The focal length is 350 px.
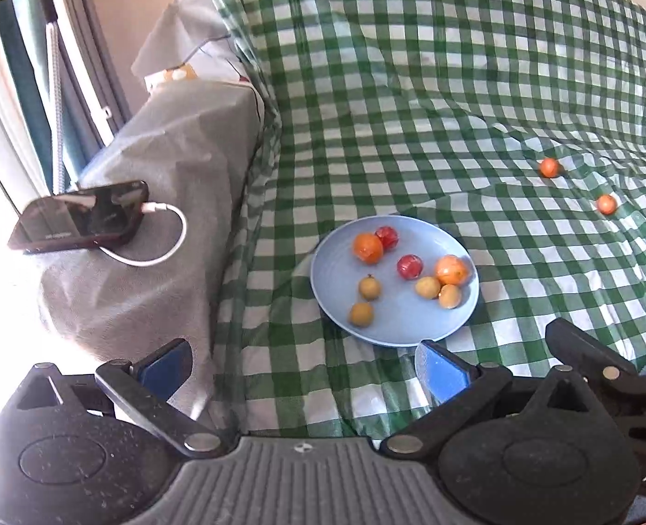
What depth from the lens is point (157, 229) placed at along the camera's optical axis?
27.7 centimetres

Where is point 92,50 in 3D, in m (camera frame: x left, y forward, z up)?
(0.636, 0.659, 0.594)

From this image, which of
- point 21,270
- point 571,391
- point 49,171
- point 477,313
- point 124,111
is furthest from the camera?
point 124,111

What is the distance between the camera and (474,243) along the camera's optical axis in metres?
0.45

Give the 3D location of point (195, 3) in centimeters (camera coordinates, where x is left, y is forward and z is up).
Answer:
(26.4, 54.1, 55.2)

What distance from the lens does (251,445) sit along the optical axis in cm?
5.9

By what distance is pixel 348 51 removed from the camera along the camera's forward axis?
0.60 meters

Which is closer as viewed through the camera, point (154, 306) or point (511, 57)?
point (154, 306)

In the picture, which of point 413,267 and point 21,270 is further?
point 413,267

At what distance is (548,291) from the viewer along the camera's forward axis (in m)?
0.38

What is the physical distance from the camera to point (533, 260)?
1.377 ft

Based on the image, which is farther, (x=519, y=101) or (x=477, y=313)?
(x=519, y=101)

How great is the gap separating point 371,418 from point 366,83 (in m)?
0.61

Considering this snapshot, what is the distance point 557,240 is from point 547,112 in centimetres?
41.0

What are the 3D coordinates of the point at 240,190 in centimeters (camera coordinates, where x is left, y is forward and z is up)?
(12.2, 49.6, 10.8)

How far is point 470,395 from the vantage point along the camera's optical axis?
7.9 cm

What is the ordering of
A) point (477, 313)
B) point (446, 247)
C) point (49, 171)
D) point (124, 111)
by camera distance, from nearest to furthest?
point (477, 313) < point (446, 247) < point (49, 171) < point (124, 111)

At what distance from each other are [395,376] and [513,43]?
0.75m

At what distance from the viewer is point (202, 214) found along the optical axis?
34.9cm

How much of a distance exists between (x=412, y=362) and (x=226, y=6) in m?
0.70

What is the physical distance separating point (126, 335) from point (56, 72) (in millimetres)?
650

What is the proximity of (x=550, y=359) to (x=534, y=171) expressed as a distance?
1.319ft

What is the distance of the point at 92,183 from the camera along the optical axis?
1.006 feet
